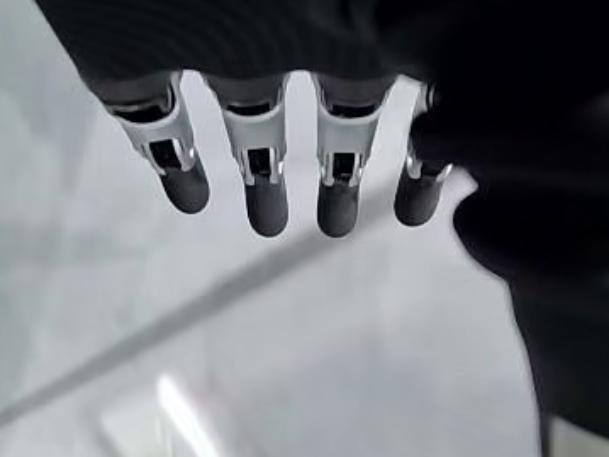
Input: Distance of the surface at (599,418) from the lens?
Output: 0.066m
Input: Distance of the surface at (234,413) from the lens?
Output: 0.368m
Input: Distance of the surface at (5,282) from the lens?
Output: 0.455m
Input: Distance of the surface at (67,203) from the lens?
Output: 0.379m
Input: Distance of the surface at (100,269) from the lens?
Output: 0.385m
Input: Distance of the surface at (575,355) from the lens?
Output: 0.065m
